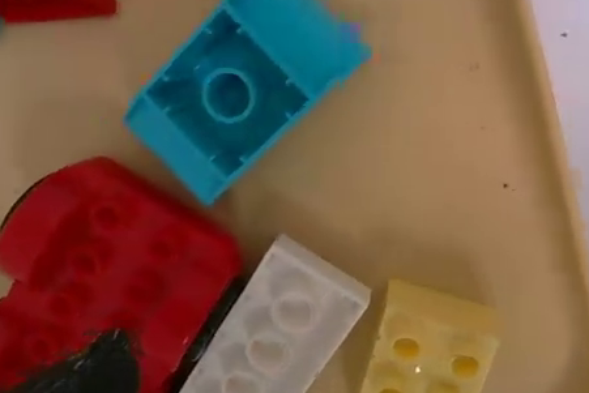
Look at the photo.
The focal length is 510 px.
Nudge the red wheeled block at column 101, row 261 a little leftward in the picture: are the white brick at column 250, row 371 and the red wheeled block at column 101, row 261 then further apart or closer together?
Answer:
Further apart
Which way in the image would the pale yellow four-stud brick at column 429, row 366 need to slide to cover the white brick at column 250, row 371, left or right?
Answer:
Left
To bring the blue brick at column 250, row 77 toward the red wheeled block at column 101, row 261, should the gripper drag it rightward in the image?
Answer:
No
